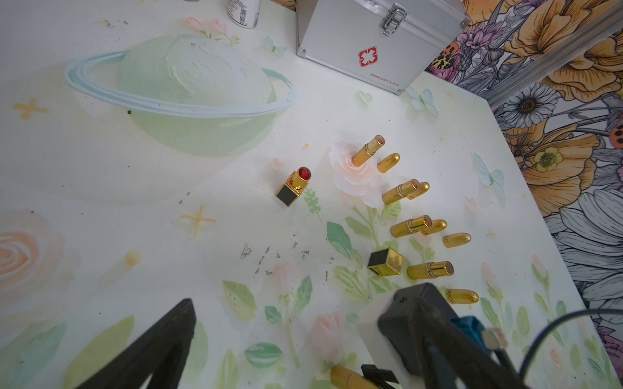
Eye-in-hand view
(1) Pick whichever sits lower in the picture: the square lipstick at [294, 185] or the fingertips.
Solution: The fingertips are lower in the picture.
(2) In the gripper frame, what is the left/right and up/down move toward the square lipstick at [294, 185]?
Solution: It's 0.5 inches left and 1.0 inches down.
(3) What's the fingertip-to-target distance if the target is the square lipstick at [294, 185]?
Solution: Close to 6.6 inches.
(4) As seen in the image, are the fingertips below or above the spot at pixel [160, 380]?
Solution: In the image, the fingertips are above the spot at pixel [160, 380].
